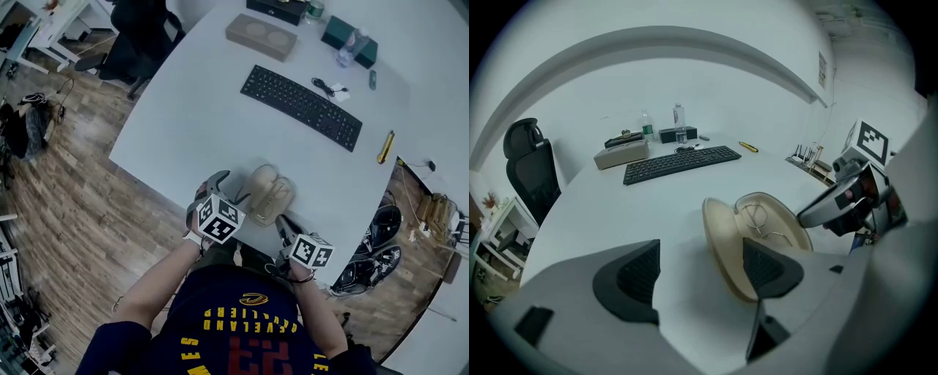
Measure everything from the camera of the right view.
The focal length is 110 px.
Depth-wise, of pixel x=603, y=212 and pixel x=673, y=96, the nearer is pixel x=603, y=212.
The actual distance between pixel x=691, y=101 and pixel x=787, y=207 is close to 0.864m.
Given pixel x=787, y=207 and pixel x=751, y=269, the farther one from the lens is pixel x=787, y=207.
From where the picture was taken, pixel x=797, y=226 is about 0.138m away.
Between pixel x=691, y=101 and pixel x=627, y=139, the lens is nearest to pixel x=627, y=139.
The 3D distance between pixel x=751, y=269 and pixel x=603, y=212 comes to 0.324m.
